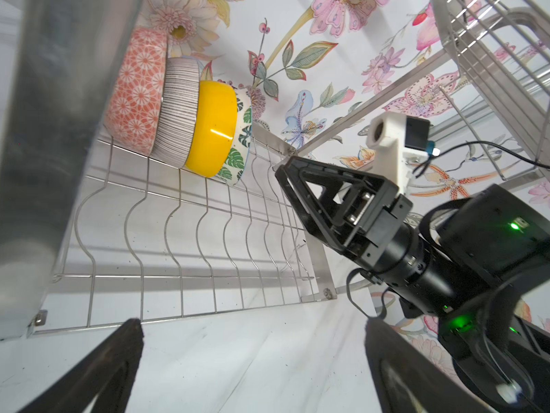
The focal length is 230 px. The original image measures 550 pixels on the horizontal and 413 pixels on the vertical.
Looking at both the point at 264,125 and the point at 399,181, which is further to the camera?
the point at 264,125

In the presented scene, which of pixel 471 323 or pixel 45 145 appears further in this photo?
pixel 471 323

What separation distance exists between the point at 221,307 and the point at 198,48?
1.228ft

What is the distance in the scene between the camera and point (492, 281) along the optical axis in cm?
20.1

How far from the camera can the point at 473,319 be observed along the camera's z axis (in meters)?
0.204

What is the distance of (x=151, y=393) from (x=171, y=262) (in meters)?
0.115

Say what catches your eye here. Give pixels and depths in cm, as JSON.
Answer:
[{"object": "dish rack", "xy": [34, 161], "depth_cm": 6.1}]

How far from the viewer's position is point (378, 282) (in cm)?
23.1

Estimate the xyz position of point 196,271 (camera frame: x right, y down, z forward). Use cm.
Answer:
(-9.9, 7.6, 28.3)

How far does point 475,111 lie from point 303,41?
504 millimetres

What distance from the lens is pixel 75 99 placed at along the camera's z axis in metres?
0.058

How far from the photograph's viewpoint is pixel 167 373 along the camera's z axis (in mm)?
221

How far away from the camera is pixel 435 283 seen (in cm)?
21.7

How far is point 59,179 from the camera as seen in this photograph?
0.218 feet

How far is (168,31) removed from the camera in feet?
1.092

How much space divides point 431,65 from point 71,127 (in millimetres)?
442

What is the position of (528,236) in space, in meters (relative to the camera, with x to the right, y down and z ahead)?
(0.182, 0.020, 0.185)

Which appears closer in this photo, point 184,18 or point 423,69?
point 184,18
